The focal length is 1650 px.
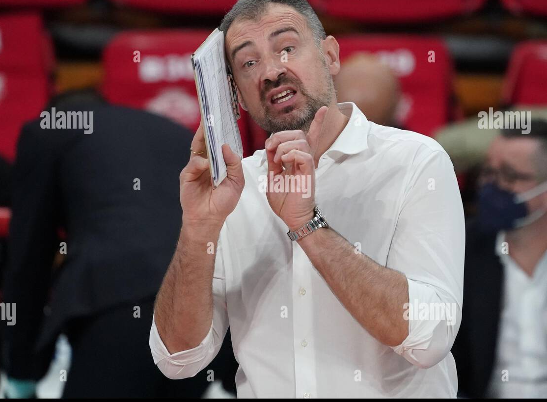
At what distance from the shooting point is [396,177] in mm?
2583

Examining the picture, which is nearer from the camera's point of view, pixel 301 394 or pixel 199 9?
pixel 301 394

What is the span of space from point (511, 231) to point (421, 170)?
177 cm

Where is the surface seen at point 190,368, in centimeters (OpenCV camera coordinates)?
(-13, 26, 258)

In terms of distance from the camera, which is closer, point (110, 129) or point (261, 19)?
point (261, 19)

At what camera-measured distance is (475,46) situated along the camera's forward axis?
597 centimetres

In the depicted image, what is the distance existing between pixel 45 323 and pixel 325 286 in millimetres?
902

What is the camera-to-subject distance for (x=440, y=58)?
563cm

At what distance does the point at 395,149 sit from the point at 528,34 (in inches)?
141

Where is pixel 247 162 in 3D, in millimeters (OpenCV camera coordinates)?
(-45, -66, 2839)

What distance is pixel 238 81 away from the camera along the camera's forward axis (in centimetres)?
266

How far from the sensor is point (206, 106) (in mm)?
2257

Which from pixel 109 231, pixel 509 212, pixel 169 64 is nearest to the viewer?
pixel 109 231

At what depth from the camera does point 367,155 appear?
8.82 ft

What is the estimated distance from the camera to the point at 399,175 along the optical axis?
8.45ft

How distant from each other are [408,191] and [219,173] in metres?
0.34

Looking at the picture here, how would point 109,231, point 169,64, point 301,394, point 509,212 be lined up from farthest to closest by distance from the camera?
1. point 169,64
2. point 509,212
3. point 109,231
4. point 301,394

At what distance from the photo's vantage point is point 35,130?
3.39 m

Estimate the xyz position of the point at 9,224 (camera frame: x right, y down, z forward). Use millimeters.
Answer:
(-544, 48, 3398)

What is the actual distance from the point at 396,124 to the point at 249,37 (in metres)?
1.91

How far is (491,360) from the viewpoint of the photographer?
388 cm

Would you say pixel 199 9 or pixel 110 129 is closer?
pixel 110 129

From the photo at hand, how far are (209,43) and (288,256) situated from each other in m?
0.42
